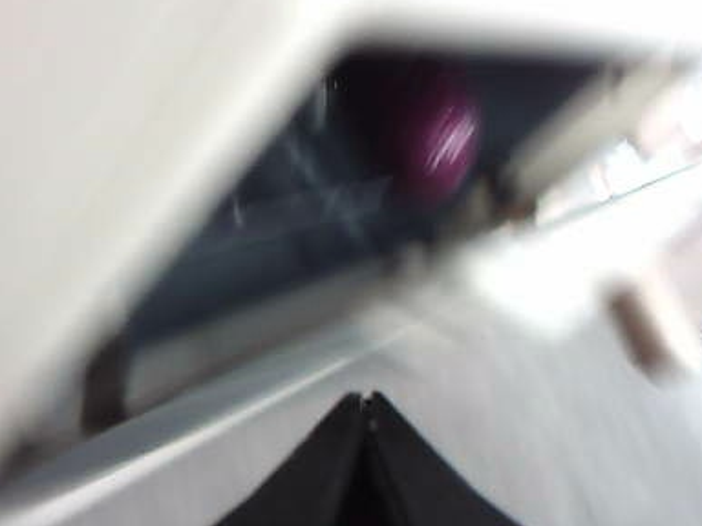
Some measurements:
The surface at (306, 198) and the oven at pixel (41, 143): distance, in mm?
291mm
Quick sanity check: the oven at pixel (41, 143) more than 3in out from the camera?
yes
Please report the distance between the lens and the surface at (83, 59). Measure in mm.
116mm
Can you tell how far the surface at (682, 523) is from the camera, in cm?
51.1cm
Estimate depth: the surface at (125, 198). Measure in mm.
118mm
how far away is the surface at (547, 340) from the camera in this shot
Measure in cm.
54.9cm
